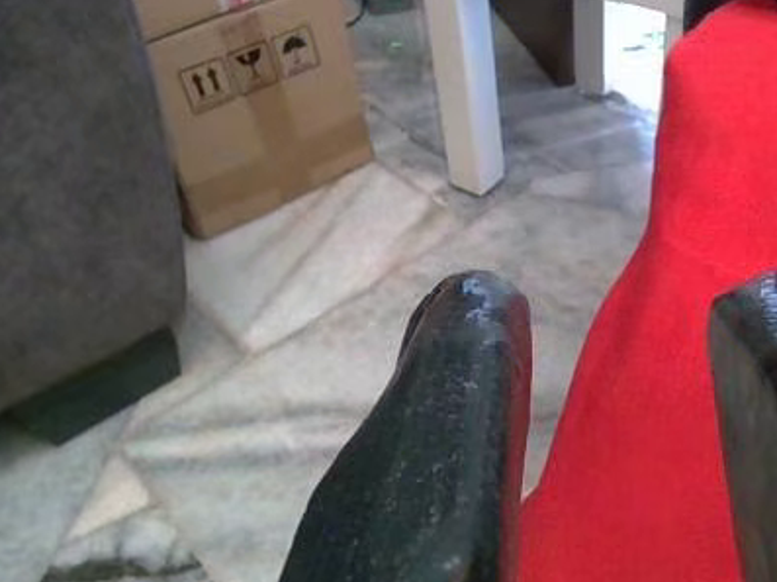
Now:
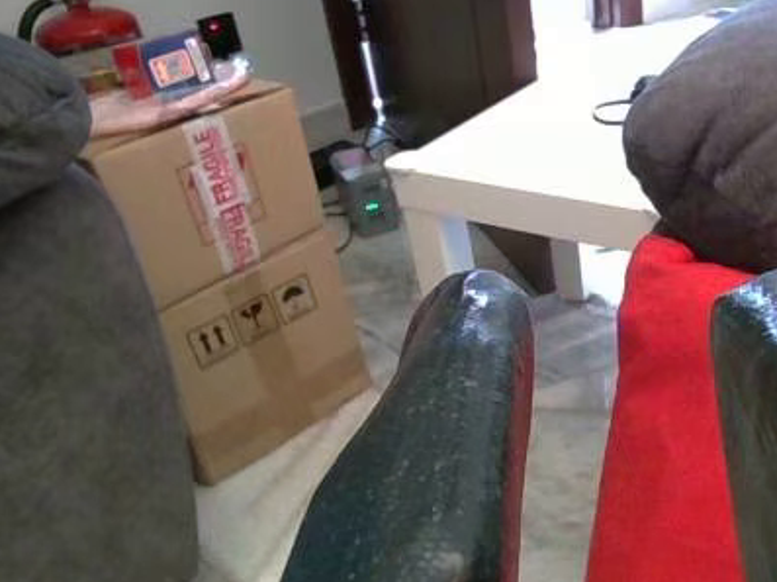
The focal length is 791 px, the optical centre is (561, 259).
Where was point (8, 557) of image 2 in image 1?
out of view
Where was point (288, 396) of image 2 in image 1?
[286, 157]
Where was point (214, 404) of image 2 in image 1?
[207, 153]
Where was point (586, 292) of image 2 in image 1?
[607, 88]
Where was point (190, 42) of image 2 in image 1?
out of view
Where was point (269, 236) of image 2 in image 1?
out of view
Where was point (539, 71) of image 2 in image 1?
out of view
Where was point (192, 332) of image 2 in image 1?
[185, 71]
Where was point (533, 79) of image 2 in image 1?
out of view
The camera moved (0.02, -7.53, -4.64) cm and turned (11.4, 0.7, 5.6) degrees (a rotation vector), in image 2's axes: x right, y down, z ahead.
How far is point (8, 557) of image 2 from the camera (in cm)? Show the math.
Same point in image 1: out of view, so can't triangulate
Depth by eye ≈ 61.8 cm
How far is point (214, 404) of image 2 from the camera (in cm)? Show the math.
Same point in image 1: (207, 153)
Lens distortion: small
With the camera's turn undone = (207, 153) rotated by (-11.4, -0.7, -5.6) degrees = (195, 346)
Disparity in y = 346 - 404 = -58 px
Pixels from centre = 346 - 259 = 87 px
Depth = (focal length · move down - pixels from centre · move ahead) / disparity = (791 · (-7.53) - 87 · (-4.64)) / (-58) = (-5956.23 - (-403.68)) / (-58) = -5552.55 / (-58) = 95.7 cm
